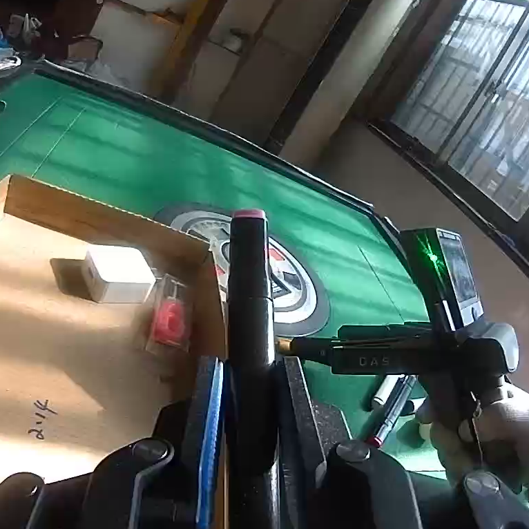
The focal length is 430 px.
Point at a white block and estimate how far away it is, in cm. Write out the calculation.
Position in the image: (118, 273)
Edges: (81, 273), (154, 276)
Apparent size = sqrt((154 - 81)^2 + (276 - 273)^2) = 73 px
Actual size: about 6.0 cm
Depth = focal length * actual size / apparent size = 430 * 6.0 / 73 = 35.3 cm
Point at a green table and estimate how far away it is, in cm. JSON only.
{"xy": [114, 141], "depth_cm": 60.0}
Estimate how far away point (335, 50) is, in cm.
206.5
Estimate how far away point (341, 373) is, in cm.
28.5
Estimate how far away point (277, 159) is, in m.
0.901
